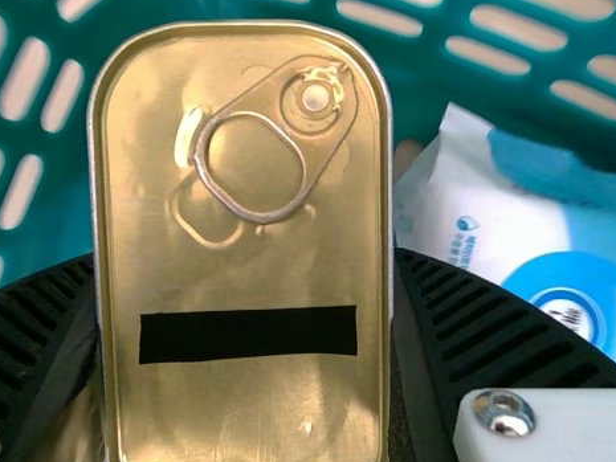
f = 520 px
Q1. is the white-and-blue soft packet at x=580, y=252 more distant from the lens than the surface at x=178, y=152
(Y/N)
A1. Y.

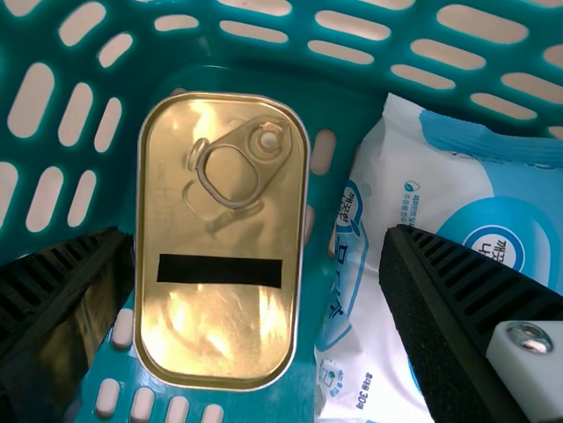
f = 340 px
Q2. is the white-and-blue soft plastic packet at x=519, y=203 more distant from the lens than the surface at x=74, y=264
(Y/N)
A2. Y.

